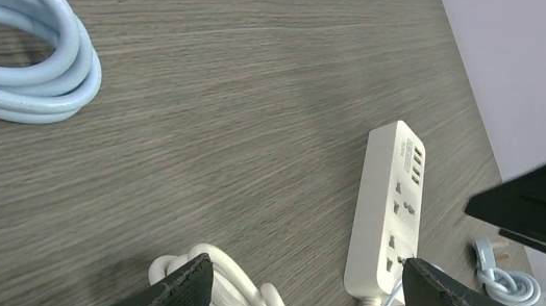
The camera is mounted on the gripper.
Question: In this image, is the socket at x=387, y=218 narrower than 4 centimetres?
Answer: no

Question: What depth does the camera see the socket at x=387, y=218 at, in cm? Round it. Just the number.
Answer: 31

